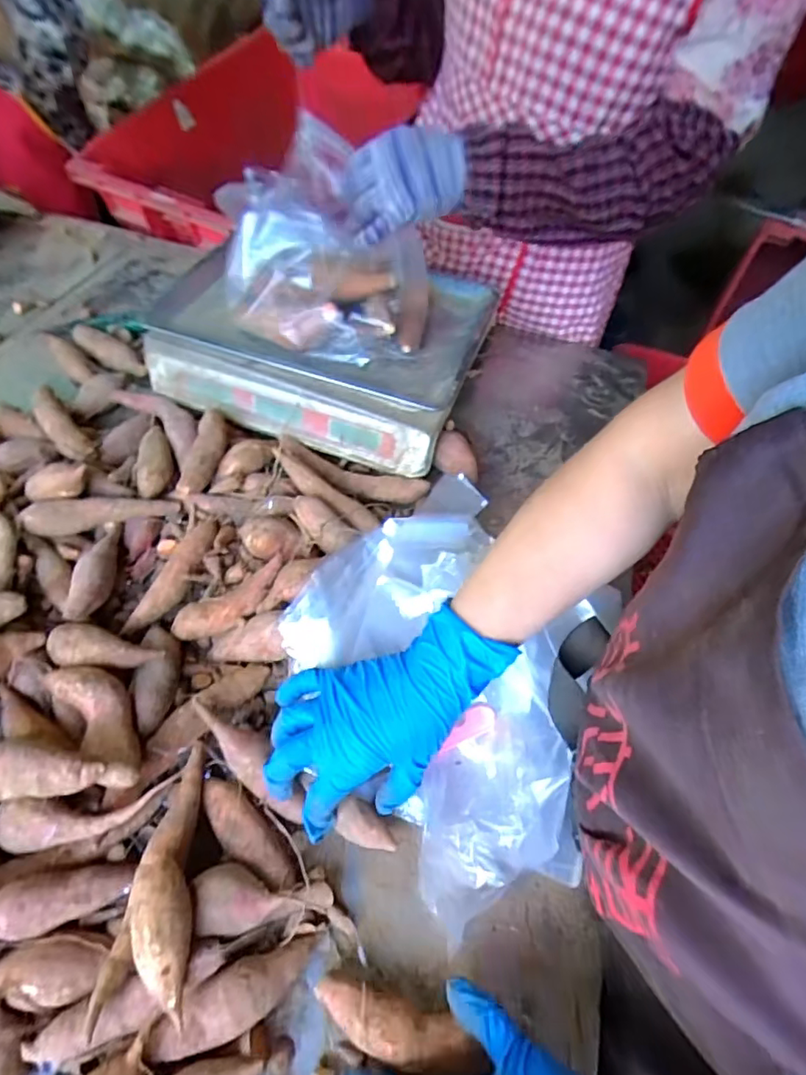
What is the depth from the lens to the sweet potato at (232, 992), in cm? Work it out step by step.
Opposite edges: (146, 1053), (317, 944)
Actual size across the line of sight ≈ 12.1 cm
Size in pixels = √((317 - 146)² + (1053 - 944)²) = 203 px
Focal length ≈ 560 px
Depth = focal length · actual size / size in pixels = 560 · 12.1 / 203 = 33.4 cm
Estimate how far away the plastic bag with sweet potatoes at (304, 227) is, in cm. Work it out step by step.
Opposite edges: (312, 114), (312, 355)
Actual size across the line of sight ≈ 24.2 cm
Size in pixels = 355 - 114 = 241 px
Depth = focal length · actual size / size in pixels = 560 · 24.2 / 241 = 56.2 cm
